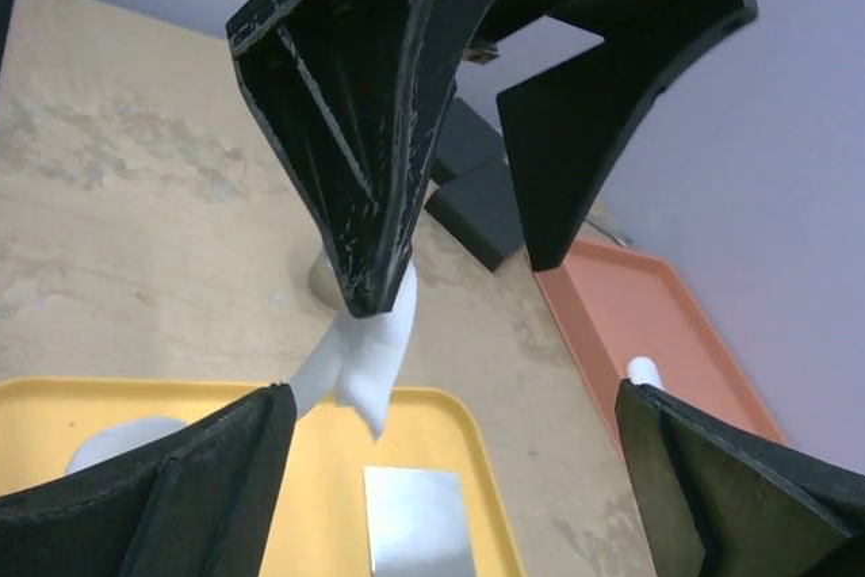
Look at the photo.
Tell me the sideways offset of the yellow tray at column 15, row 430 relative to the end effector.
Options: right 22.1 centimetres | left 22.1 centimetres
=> left 22.1 centimetres
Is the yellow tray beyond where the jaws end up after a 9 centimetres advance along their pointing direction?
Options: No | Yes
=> No
